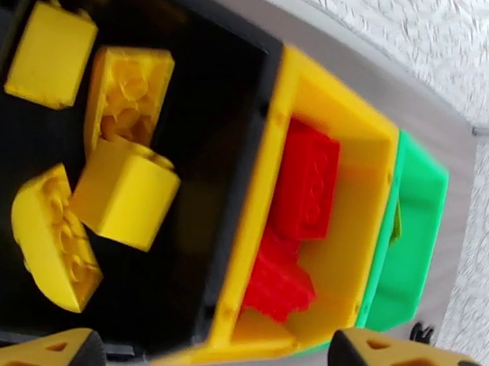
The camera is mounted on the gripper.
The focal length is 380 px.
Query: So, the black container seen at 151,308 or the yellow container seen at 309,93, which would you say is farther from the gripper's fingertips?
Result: yellow container
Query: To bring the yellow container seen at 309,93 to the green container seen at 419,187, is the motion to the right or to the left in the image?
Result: right
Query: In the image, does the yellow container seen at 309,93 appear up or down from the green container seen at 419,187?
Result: up
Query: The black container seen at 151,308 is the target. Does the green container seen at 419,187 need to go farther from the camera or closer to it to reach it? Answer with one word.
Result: closer
